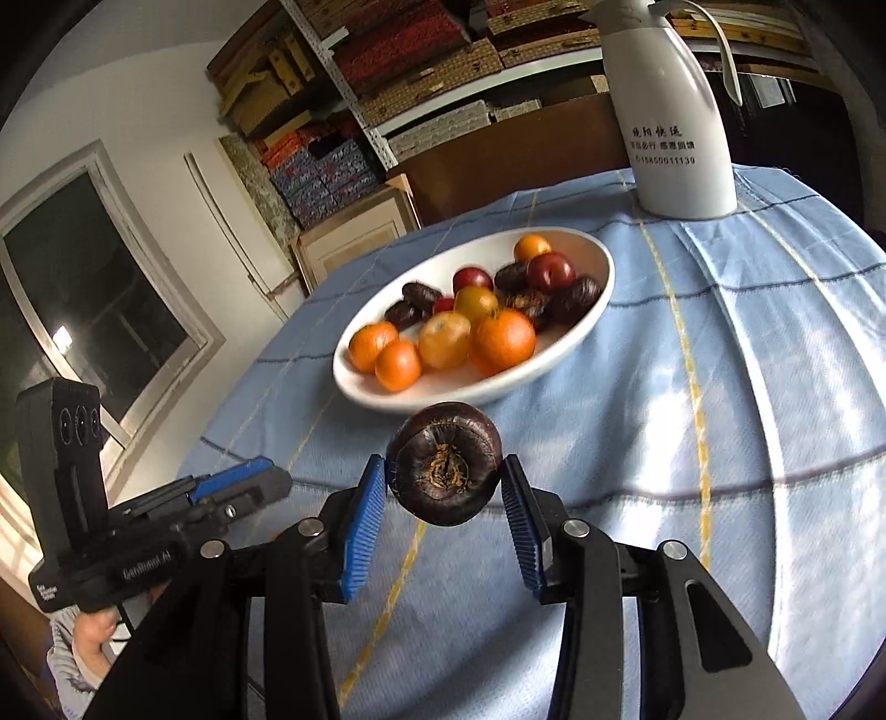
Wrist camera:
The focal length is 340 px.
Which side of the dark fruit seen at (444, 458), left or right in the image, would need padding to protect it from a sideways knock against the white thermos jug? Right
Suppose a depth sensor read the dark fruit seen at (444, 458) as exactly as far away as the white thermos jug, and the reading for the white thermos jug was accurate. Was the reading for the dark fruit seen at (444, 458) too low or too high? Too high
Which way would a fan aimed from the white thermos jug at the orange seen at (376, 336) push the air, right or left as seen by the camera? Left
Which fits the blank to make this true, farther from or closer to: 'the white thermos jug is ___ the camera than the dark fruit seen at (444, 458)'? Farther from
Suppose a haze effect is added that grows stronger toward the top of the picture; which of the dark fruit seen at (444, 458) or the white thermos jug looks hazier? The white thermos jug
Reading the picture as a north-up map, is the white thermos jug further south than the dark fruit seen at (444, 458)? No
